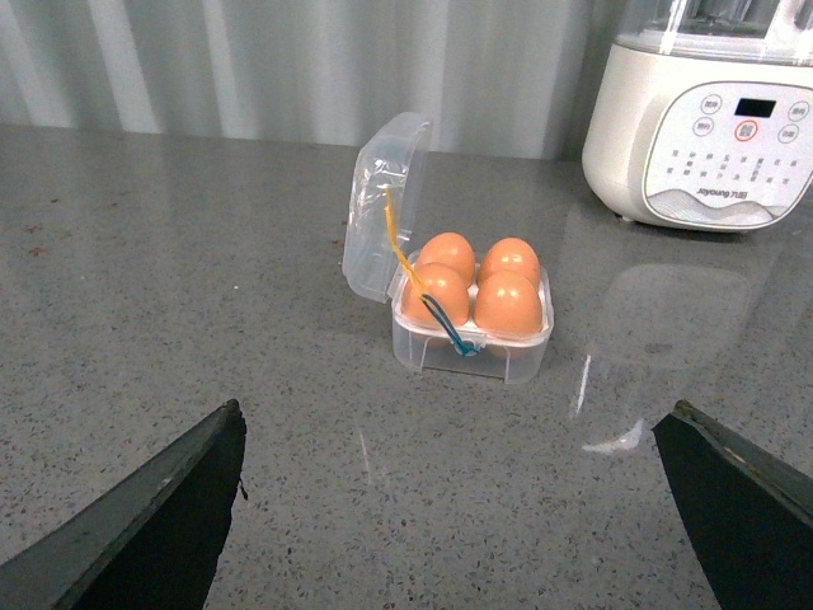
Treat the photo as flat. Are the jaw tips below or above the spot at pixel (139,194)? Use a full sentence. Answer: The jaw tips appear below the spot at pixel (139,194) in the photo.
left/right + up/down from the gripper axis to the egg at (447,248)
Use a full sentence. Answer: To line the gripper up with the egg at (447,248) in its own frame, it should move 1.9 centimetres to the right and 6.1 centimetres down.
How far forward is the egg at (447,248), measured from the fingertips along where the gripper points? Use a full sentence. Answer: Along where the gripper points, the separation between its tips and the egg at (447,248) is 23.2 centimetres.
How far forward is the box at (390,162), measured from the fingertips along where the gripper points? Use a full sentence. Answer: Along where the gripper points, the separation between its tips and the box at (390,162) is 18.5 centimetres.
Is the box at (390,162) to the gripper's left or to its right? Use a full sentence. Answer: Measured against the claw, the box at (390,162) lies left.
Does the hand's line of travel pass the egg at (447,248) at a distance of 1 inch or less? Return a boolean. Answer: False
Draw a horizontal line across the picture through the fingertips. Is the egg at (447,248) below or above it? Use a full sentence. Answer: The egg at (447,248) appears above the fingertips in the picture.
